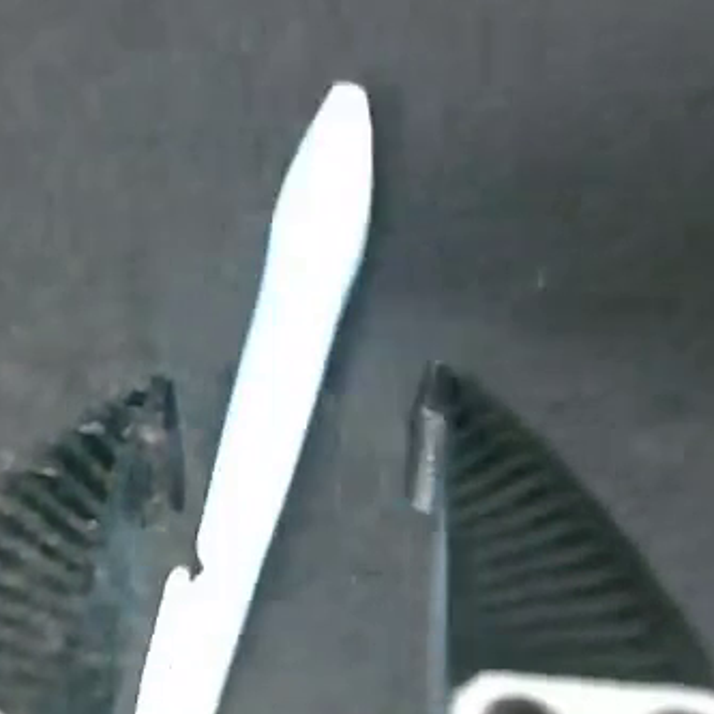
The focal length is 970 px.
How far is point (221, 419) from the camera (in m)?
0.146
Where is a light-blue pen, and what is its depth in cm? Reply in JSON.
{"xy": [303, 247], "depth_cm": 13.0}
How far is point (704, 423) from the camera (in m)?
0.144
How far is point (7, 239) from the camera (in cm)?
13.6
